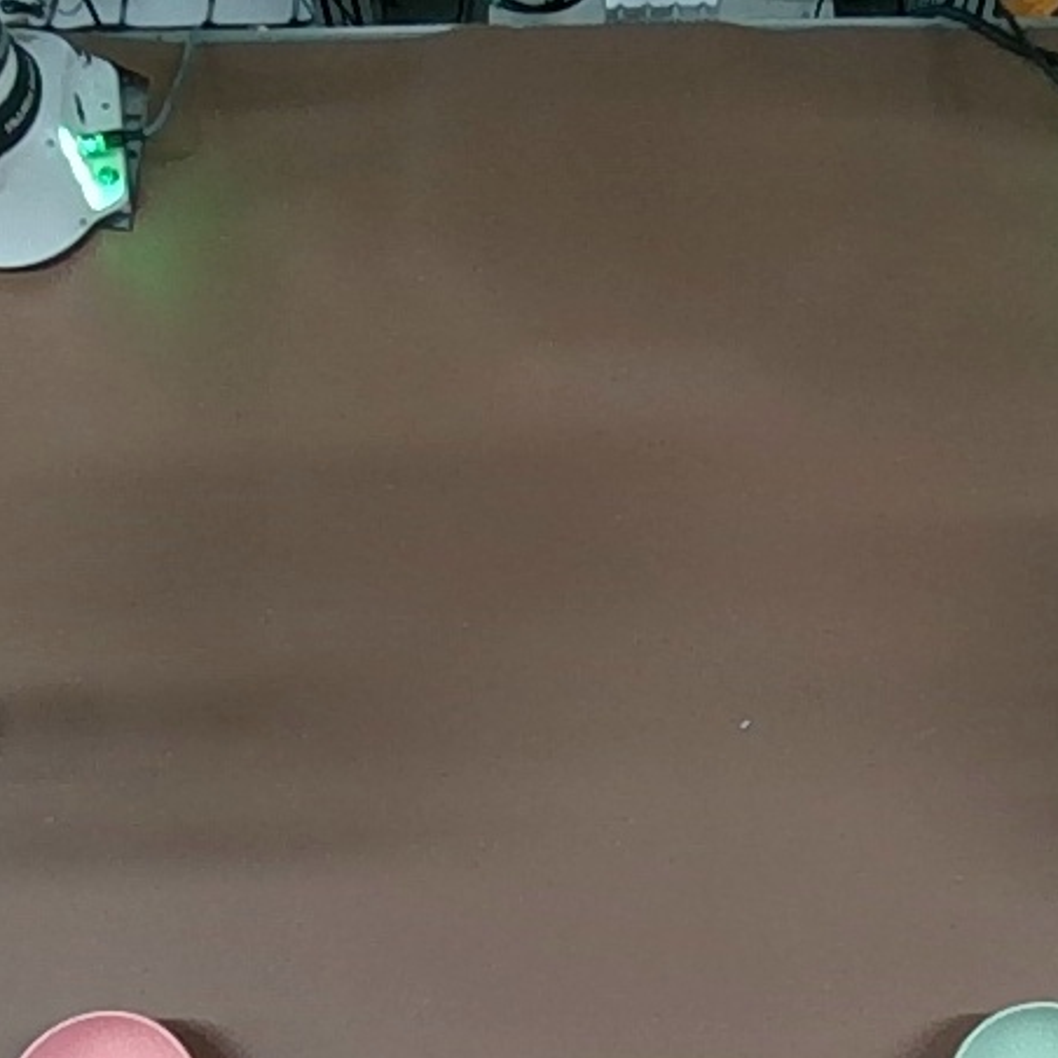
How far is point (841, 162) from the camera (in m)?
1.287
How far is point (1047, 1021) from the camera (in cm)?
102.5
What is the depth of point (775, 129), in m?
1.296
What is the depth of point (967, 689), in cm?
113.1
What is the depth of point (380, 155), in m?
1.306
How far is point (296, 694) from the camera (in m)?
1.146
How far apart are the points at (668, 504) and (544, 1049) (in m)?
0.426
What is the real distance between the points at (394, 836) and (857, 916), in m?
0.334
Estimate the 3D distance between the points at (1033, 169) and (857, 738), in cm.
53.8
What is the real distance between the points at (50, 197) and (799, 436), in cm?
63.2
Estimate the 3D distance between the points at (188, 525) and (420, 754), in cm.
26.9
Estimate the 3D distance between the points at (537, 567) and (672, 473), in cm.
13.0
